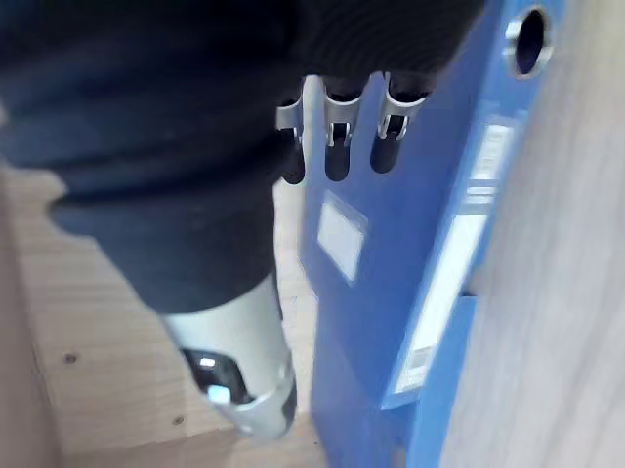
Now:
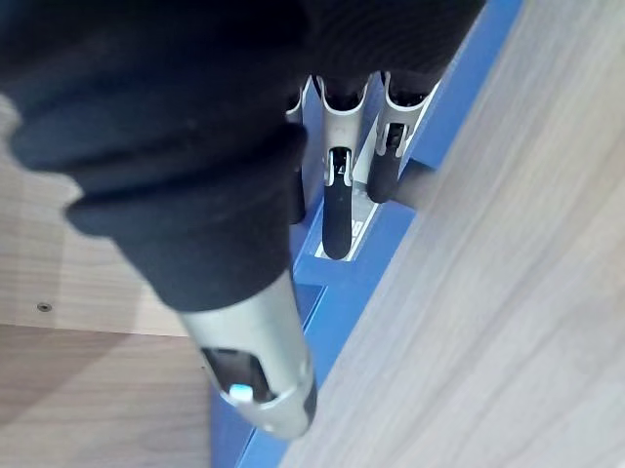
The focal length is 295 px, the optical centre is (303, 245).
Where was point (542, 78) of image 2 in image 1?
[535, 197]
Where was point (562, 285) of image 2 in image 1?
[601, 359]
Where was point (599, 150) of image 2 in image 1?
[596, 258]
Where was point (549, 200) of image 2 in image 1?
[571, 293]
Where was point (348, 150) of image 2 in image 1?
moved
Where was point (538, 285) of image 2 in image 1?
[584, 359]
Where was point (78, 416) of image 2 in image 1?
out of view
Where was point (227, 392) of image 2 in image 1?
on the gripper
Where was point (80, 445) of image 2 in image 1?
out of view
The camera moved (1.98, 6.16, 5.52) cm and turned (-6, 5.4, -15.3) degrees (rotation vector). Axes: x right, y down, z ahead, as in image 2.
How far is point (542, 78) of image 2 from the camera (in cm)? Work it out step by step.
Match in image 1: (535, 197)
Lens distortion: small
With the camera's turn undone = (535, 197) rotated by (6, -5.4, 15.3) degrees = (503, 226)
Shift in y = 226 − 78 = 148 px
Pixels from centre = 226 − 245 = -19 px
Depth = (focal length × move down − pixels from centre × move ahead) ÷ shift = (295 × 6.16 − (-19) × 5.52) ÷ 148 = (1817.2 − (-104.88)) ÷ 148 = 1922.08 ÷ 148 = 13.0 cm
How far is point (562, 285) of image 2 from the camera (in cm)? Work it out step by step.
Match in image 1: (601, 359)
Lens distortion: too large to triangulate
Depth ≈ 10.9 cm
